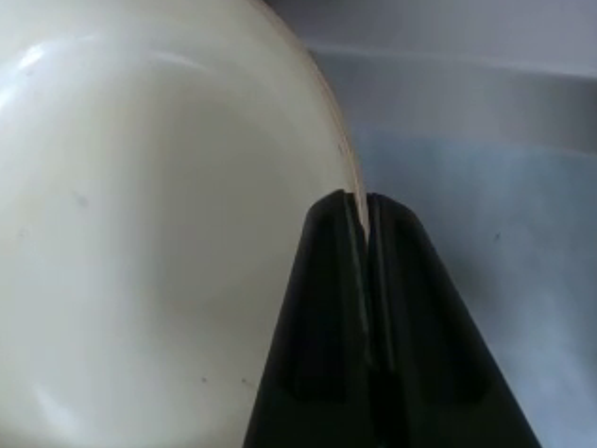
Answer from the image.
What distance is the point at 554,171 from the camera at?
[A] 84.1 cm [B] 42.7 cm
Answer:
A
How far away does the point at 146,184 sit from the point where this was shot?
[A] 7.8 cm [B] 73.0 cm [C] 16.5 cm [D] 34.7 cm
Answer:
C
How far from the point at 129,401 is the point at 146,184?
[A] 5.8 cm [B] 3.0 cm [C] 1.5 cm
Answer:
A
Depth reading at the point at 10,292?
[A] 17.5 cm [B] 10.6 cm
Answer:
A
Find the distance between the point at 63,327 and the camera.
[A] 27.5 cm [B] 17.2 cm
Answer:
B
